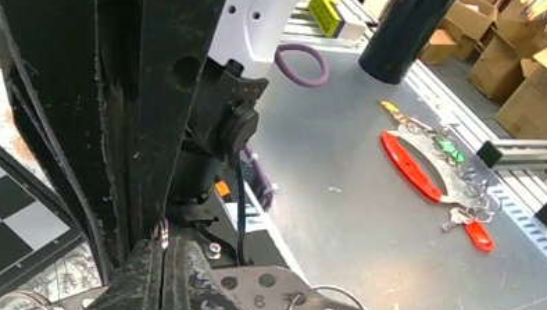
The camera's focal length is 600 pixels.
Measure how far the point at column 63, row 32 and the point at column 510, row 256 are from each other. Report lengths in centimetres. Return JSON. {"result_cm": 65.7}
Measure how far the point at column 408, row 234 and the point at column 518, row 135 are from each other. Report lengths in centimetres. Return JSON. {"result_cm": 254.5}
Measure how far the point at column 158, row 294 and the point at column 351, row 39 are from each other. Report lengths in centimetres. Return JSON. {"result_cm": 90.4}
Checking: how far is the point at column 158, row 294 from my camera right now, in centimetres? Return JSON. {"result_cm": 10.4}
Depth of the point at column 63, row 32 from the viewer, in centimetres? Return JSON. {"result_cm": 11.8}
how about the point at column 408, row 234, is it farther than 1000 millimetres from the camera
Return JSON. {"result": false}
